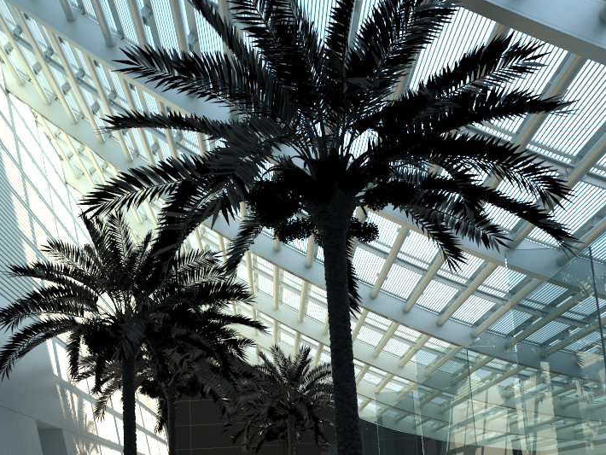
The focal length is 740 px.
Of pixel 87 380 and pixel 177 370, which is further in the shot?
pixel 87 380

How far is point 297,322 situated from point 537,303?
21.7 meters

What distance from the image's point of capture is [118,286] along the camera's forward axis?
13115 millimetres

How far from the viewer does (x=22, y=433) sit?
13.4 m

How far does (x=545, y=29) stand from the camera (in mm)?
8452

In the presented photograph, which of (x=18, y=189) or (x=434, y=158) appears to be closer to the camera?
(x=434, y=158)

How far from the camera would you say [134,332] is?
1168 cm

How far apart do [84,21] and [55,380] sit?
7855 millimetres

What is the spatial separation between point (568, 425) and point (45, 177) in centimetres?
2202

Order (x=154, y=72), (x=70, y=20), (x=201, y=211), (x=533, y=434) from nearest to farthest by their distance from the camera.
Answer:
(x=533, y=434) < (x=154, y=72) < (x=201, y=211) < (x=70, y=20)

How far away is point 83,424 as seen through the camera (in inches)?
730

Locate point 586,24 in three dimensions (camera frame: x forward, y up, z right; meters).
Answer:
(8.43, 2.11, 3.01)

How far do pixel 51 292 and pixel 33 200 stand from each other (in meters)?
8.23

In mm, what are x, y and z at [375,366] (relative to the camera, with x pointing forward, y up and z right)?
(25322, -4772, 2525)

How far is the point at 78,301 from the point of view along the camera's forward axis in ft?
46.6

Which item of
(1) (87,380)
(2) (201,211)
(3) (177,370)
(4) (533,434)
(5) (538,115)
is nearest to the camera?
(4) (533,434)

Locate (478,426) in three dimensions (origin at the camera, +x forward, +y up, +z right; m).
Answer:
(6.71, -1.83, 1.63)

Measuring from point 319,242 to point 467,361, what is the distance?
2.46 m

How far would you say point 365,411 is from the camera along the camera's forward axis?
3666 cm

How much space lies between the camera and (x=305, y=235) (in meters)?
8.76

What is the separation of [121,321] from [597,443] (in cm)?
1011

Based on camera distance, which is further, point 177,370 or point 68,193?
point 68,193

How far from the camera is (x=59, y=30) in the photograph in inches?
601
